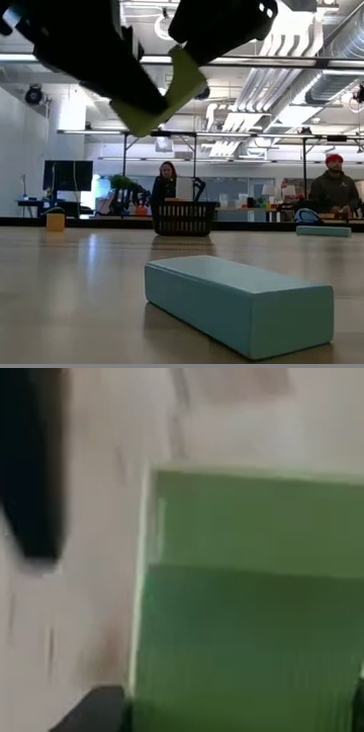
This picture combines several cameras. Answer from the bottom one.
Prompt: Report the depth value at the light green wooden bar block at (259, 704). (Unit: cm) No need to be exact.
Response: In this image, the depth of the light green wooden bar block at (259, 704) is roughly 9 cm.

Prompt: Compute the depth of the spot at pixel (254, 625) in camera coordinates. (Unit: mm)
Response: The distance between the lens and the spot at pixel (254, 625) is 86 mm.

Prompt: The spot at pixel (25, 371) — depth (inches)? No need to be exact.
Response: The spot at pixel (25, 371) is at a depth of 3 in.

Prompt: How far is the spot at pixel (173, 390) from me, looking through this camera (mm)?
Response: The distance from the camera to the spot at pixel (173, 390) is 275 mm.

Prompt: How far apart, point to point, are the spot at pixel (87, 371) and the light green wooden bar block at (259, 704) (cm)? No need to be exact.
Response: The real-world distance between the spot at pixel (87, 371) and the light green wooden bar block at (259, 704) is approximately 22 cm.

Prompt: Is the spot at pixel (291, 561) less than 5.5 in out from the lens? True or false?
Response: True.

